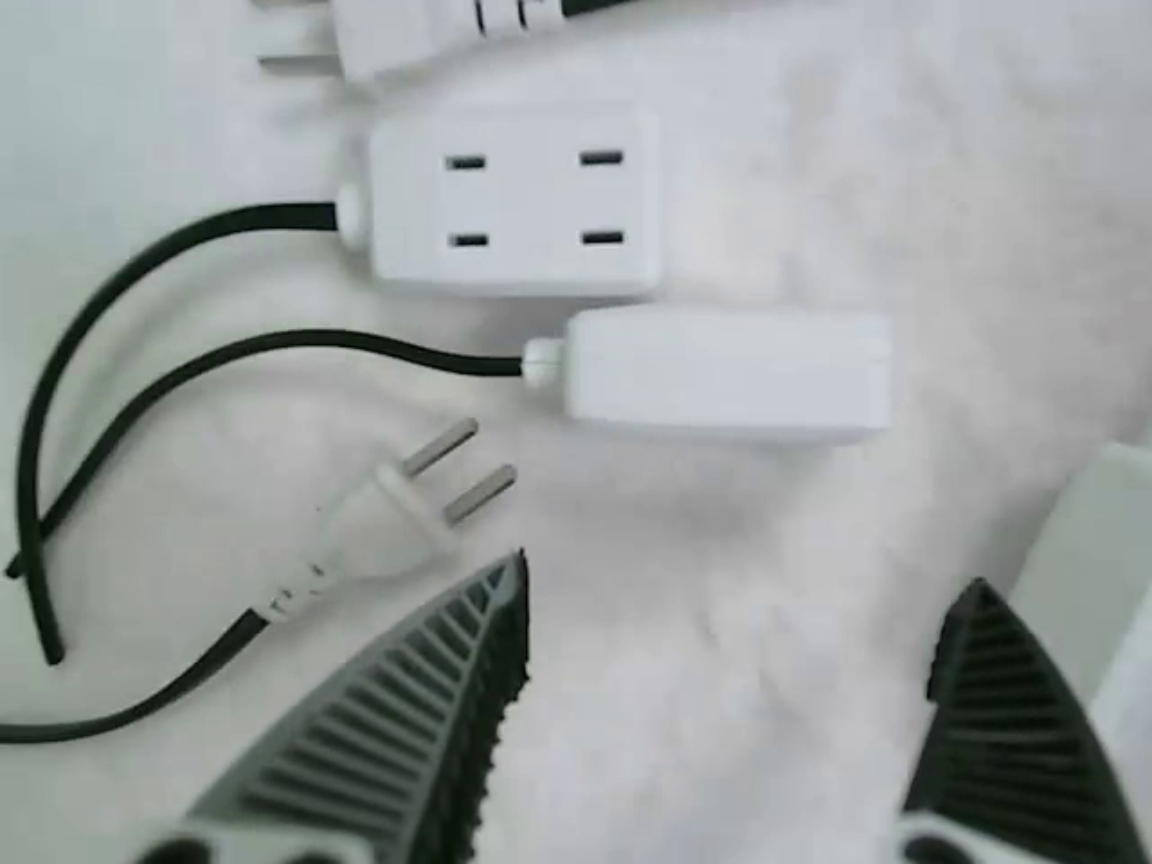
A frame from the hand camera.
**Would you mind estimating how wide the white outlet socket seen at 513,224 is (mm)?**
27

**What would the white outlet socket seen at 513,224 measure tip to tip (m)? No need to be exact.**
0.04

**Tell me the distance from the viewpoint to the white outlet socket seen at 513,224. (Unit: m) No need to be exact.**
0.12

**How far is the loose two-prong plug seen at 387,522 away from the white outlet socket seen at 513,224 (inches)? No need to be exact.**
2

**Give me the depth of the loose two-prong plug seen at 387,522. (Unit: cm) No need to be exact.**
14

